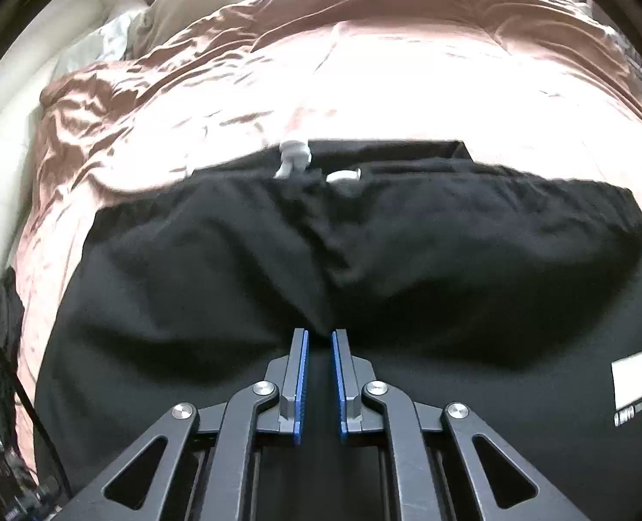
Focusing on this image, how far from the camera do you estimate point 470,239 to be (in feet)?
0.38

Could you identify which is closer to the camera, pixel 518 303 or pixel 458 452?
pixel 458 452

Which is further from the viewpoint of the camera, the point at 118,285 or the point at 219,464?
the point at 118,285

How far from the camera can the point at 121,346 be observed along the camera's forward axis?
0.413ft

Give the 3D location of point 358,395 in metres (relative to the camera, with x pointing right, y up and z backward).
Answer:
(0.012, -0.045, -0.081)

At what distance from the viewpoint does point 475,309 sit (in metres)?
0.11

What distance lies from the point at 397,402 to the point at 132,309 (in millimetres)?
151

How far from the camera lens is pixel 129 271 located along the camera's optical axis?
14.0 centimetres

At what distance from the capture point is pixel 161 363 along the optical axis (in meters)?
0.13

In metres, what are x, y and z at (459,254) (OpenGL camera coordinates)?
(0.066, 0.003, -0.116)

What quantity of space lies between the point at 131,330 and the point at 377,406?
0.14 m

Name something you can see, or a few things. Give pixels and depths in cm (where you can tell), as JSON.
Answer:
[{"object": "brown blanket", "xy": [366, 86]}, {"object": "white label", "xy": [632, 378]}, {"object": "black garment", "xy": [280, 281], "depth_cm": 13.5}]

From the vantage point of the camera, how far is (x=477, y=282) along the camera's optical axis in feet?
0.37

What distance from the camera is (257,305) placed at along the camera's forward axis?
136 millimetres

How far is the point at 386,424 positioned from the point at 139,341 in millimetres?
139

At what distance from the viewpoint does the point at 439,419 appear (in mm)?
72

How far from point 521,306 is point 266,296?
0.13 meters

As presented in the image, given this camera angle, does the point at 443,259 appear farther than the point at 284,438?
Yes
